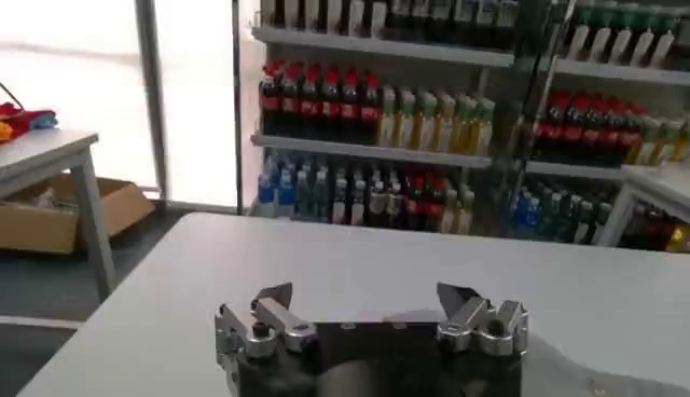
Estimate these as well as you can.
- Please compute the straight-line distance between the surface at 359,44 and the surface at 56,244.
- Close to 161.1 cm.
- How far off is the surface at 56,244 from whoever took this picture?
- Roughly 162.0 cm.
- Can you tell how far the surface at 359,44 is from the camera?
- About 118.9 cm from the camera.
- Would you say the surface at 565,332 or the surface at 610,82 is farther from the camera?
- The more distant is the surface at 610,82.
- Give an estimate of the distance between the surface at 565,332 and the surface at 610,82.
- Around 159.4 cm, point to point.
